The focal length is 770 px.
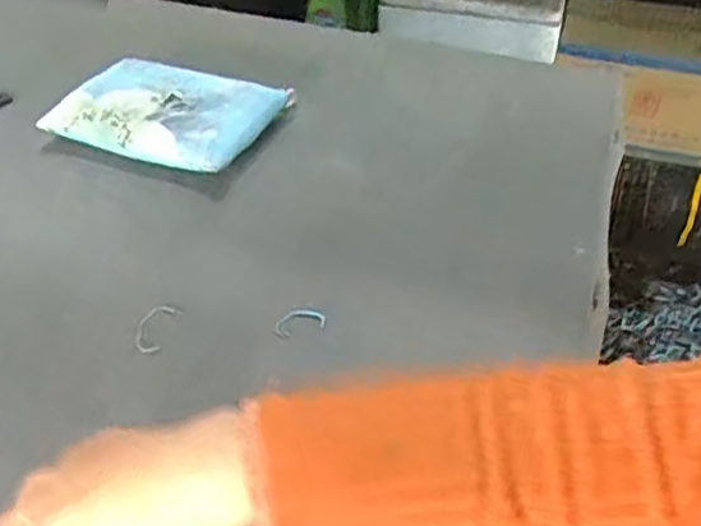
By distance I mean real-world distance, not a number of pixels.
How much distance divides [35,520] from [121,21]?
61.9cm

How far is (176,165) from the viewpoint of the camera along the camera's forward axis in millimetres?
596

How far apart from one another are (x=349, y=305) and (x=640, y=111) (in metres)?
1.518

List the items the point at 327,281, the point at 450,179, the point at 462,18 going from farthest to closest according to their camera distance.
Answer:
the point at 462,18
the point at 450,179
the point at 327,281

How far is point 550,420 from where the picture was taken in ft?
0.933

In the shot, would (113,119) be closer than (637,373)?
No

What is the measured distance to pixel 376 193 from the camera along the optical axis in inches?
23.03

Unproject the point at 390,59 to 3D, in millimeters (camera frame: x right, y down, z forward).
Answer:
(38, -197, 743)

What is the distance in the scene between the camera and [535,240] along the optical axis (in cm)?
55.1

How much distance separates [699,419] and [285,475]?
0.152m

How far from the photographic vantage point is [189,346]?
463 millimetres

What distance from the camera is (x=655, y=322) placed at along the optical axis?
71.5 cm

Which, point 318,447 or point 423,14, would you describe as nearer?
point 318,447

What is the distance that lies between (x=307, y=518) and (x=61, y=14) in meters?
0.697

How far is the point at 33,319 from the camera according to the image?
0.489 m

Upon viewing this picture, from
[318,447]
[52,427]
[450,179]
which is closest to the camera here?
[318,447]

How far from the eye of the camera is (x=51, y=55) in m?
0.768

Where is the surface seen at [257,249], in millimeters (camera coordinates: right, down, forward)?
(-64, -9, 533)

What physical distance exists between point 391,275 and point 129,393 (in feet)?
0.602

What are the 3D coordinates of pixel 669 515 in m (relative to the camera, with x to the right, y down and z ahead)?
(0.117, 0.092, 0.283)

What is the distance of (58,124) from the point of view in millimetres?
620

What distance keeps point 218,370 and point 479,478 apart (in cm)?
21.2

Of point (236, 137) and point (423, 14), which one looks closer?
point (236, 137)
